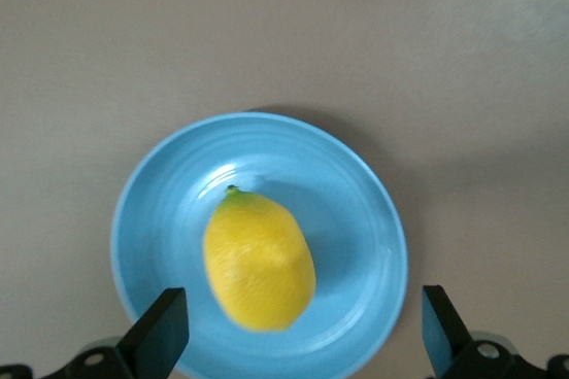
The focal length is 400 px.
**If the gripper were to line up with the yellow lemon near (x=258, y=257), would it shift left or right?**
Left

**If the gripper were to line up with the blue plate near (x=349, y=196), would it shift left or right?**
Right

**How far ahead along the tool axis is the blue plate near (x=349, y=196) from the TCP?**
10.4 cm

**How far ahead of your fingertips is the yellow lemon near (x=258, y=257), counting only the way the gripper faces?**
6.0 cm

